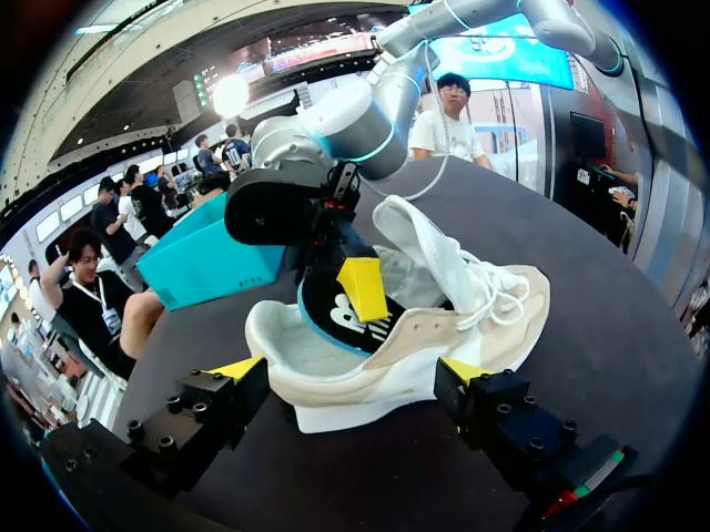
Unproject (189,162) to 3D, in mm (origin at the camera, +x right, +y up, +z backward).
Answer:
(-4679, 3117, -4970)

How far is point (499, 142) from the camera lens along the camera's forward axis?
203.4 cm

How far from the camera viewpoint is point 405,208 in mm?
129

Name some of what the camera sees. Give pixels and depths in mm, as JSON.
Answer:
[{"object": "sneaker", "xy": [433, 333], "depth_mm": 132}, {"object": "insole", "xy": [337, 319], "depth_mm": 140}]

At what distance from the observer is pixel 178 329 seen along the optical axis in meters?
0.355

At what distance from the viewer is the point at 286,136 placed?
9.38 inches

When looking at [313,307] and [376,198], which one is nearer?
[313,307]

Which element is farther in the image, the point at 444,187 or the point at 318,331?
the point at 444,187

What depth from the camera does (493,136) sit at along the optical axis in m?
2.077

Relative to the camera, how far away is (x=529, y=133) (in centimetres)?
156.7

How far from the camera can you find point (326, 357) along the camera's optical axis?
0.522 ft

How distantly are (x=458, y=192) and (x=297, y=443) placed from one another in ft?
1.938

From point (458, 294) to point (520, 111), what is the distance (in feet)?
9.064

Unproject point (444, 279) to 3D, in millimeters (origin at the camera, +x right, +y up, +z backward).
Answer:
(50, -5, -121)

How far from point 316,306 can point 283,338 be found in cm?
4.4

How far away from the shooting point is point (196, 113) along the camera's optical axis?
428.4 cm

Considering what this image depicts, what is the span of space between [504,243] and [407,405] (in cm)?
29.6

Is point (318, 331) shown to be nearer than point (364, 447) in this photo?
Yes
